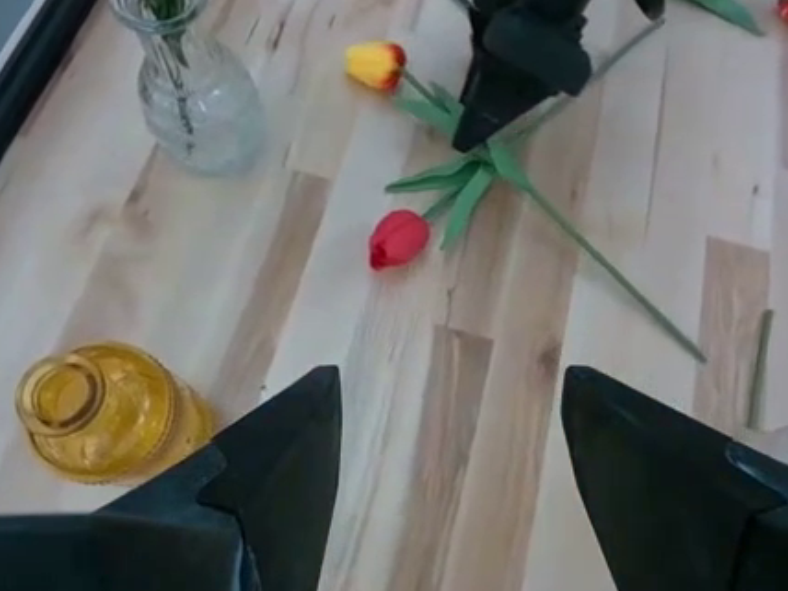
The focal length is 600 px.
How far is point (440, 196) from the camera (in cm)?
42.2
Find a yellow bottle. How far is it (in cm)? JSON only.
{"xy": [116, 418], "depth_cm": 25.4}
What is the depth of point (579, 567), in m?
0.342
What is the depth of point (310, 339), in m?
0.381
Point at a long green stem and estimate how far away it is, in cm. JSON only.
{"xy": [566, 225], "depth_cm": 41.8}
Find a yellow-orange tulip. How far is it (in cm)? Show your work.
Position in the image: (378, 57)
Opposite edges: (347, 66), (402, 66)
Apparent size = 402 − 347 = 55 px
True size ≈ 4.2 cm
Depth = focal length × true size ÷ apparent size = 600 × 4.2 ÷ 55 = 45.8 cm
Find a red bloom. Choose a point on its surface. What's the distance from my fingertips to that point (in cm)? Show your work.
Where the fingertips would meet: at (453, 397), depth ≈ 11.0 cm
Red bloom: at (398, 242), depth ≈ 36.9 cm
Forward = object depth − fingertip depth = 36.9 − 11.0 = 25.9 cm
Right of the fingertips ≈ -1.0 cm
Down from the fingertips ≈ -5.1 cm
Straight-line distance = √(forward² + right² + down²) = √(25.9² + (-1.0)² + (-5.1)²) = 26.4 cm
